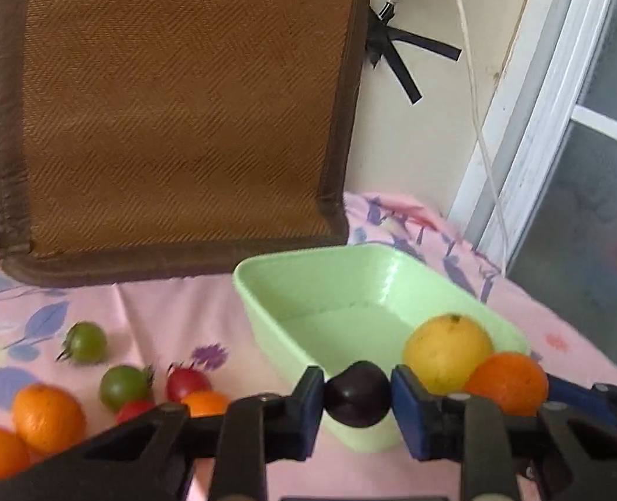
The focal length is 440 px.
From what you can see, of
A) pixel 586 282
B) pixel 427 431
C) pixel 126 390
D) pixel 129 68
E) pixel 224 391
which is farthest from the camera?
pixel 586 282

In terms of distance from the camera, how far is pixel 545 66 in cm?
54.6

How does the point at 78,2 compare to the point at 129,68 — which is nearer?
the point at 78,2

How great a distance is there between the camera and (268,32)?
390mm

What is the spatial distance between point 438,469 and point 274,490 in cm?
10.2

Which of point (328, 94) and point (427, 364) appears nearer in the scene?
point (427, 364)

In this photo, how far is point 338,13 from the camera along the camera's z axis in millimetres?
410

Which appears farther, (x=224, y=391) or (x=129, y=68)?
(x=129, y=68)

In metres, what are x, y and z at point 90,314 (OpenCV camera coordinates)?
(-0.166, 0.045, 0.298)

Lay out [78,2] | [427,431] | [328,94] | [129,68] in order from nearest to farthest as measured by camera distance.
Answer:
[427,431], [78,2], [129,68], [328,94]

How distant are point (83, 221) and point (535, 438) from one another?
1.352 feet

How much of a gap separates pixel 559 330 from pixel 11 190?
59.1cm

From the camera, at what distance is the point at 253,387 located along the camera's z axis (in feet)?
0.880

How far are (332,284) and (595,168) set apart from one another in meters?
0.408

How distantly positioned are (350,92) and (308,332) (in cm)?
27.7

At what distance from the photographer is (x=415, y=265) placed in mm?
371

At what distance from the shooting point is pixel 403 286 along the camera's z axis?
375 mm

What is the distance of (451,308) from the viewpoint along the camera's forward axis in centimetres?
34.2

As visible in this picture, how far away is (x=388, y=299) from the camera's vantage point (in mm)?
383

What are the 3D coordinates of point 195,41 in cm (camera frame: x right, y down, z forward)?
(-10.9, -19.3, 36.5)

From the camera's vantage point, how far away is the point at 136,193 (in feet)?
1.349

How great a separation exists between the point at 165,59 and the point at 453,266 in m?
0.377

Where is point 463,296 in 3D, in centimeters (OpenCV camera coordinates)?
(12.5, 3.7, 33.6)
